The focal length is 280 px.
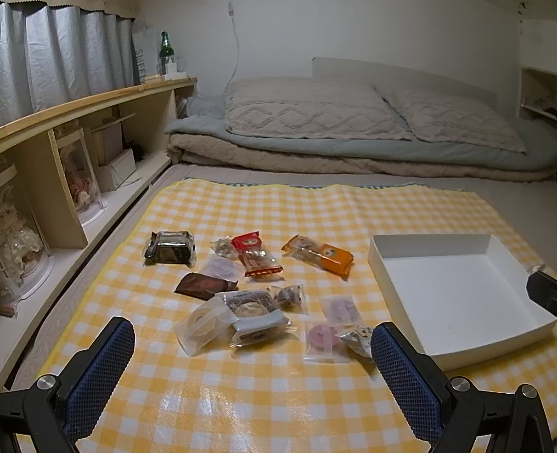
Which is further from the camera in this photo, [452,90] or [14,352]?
[452,90]

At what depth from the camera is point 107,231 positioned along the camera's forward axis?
623 mm

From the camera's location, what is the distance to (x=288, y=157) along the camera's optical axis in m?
0.989

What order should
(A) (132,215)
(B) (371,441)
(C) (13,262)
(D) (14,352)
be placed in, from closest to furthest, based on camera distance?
1. (B) (371,441)
2. (D) (14,352)
3. (C) (13,262)
4. (A) (132,215)

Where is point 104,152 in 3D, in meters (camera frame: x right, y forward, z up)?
(-0.489, 0.716, 0.217)

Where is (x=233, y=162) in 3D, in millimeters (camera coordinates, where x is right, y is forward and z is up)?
(-150, 983, 218)

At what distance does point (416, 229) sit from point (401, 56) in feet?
3.433

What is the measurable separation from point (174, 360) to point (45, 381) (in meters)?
0.319

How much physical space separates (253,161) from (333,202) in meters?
0.361

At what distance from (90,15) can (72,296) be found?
1.077 m

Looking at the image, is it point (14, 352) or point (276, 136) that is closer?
point (14, 352)

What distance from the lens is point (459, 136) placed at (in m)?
1.020

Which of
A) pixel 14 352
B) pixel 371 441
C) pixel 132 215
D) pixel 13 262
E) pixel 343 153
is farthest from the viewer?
pixel 343 153

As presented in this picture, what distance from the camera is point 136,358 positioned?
332 millimetres

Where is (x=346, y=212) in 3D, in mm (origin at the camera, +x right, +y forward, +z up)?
(167, 708, 36)

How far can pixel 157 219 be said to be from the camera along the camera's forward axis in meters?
0.627

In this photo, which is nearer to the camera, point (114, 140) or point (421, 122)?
point (114, 140)

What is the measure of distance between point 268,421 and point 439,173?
3.438 ft

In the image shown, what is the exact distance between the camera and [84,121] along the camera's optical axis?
0.700 meters

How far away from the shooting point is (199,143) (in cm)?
96.1

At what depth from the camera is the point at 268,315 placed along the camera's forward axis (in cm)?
39.2

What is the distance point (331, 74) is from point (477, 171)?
78.6 centimetres

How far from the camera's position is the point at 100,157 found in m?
0.719
